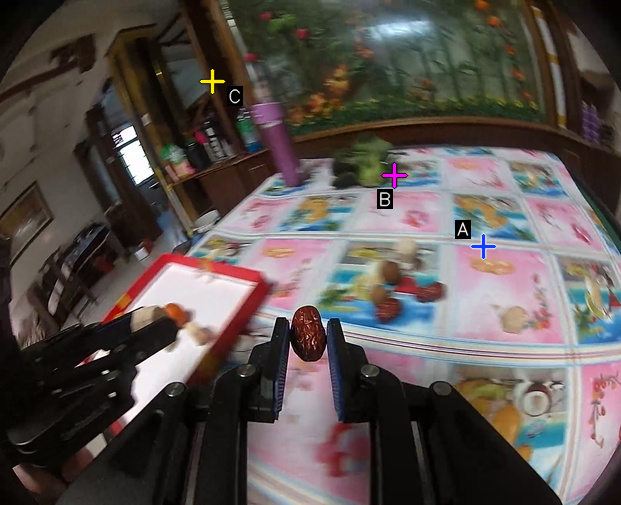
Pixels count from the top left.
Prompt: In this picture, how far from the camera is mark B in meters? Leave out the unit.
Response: 0.437

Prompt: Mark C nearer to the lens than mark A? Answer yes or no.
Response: no

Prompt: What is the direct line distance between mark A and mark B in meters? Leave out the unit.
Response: 0.267

